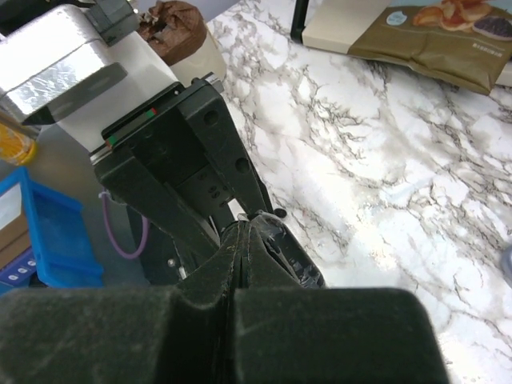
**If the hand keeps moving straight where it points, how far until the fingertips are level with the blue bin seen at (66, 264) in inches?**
4.7

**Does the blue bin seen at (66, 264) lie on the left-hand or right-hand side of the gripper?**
left

